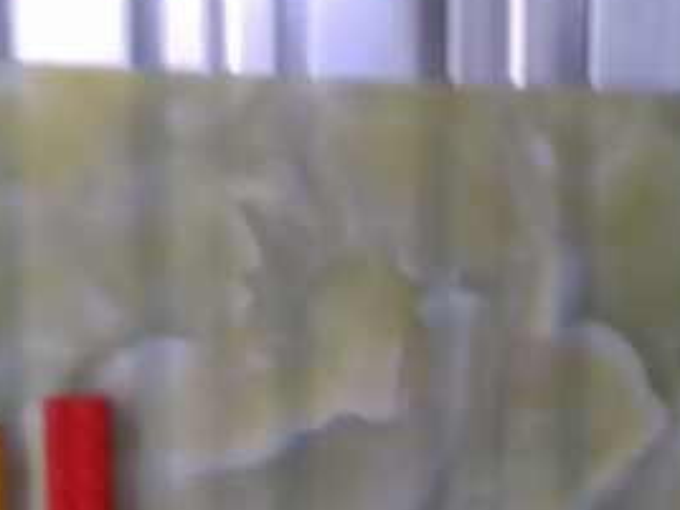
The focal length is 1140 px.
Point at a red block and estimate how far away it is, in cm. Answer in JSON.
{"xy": [74, 414], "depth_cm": 31.5}
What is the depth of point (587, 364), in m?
0.329
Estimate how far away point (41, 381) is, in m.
0.323
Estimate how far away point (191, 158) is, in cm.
32.5
